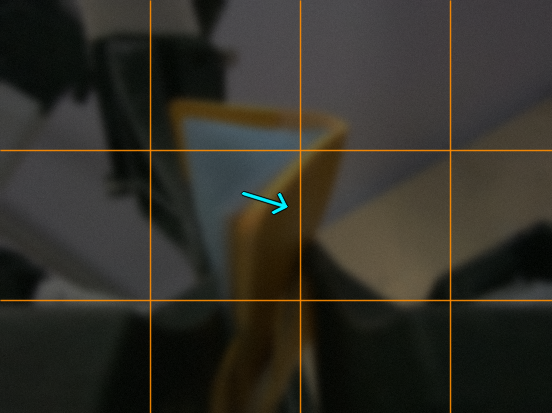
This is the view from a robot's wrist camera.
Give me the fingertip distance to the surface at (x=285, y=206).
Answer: Roughly 59 mm
